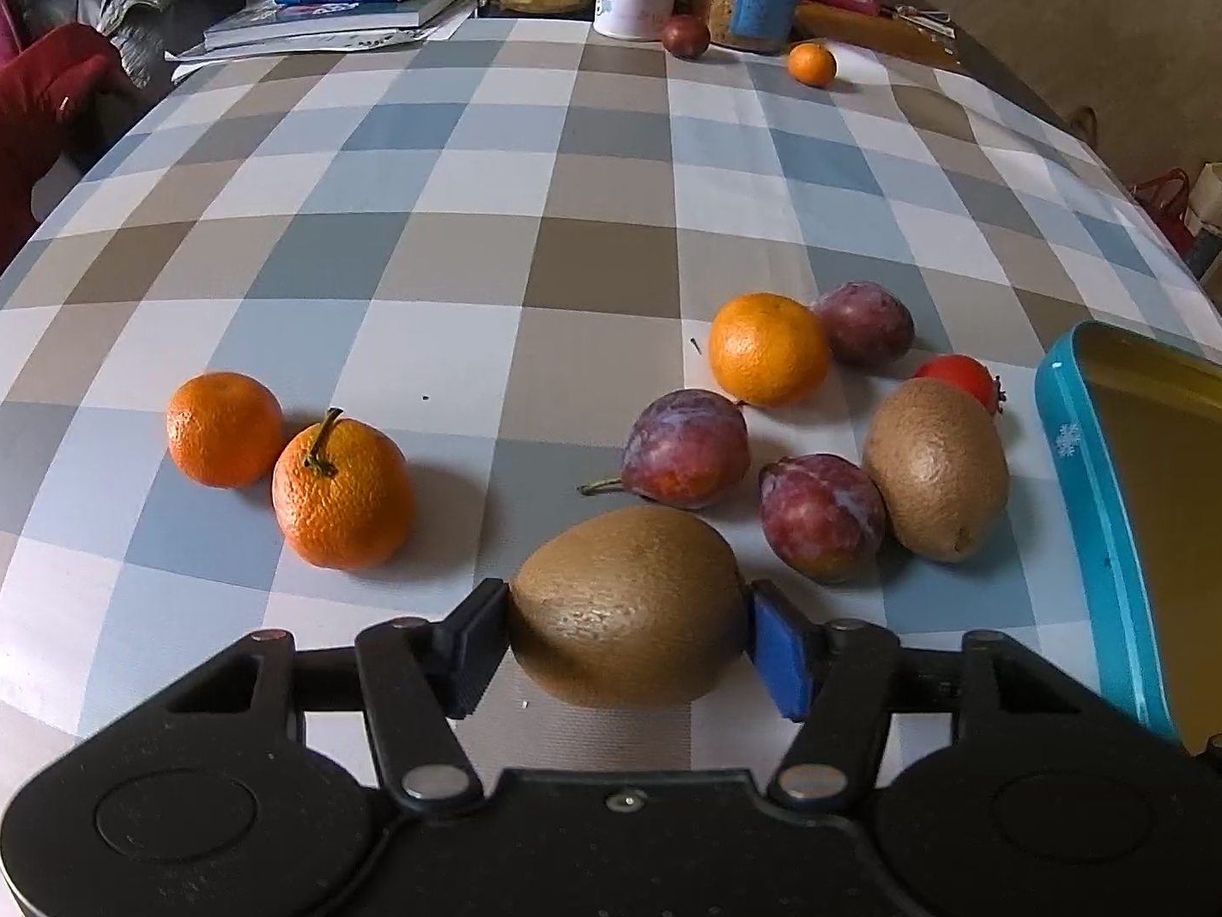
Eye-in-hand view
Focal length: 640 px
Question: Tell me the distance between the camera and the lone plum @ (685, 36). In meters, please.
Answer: 0.416 m.

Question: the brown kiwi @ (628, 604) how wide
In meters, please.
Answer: 0.051 m.

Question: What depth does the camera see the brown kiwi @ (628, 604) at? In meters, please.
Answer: 0.128 m.

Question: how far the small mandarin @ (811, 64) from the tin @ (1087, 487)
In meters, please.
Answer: 0.379 m.

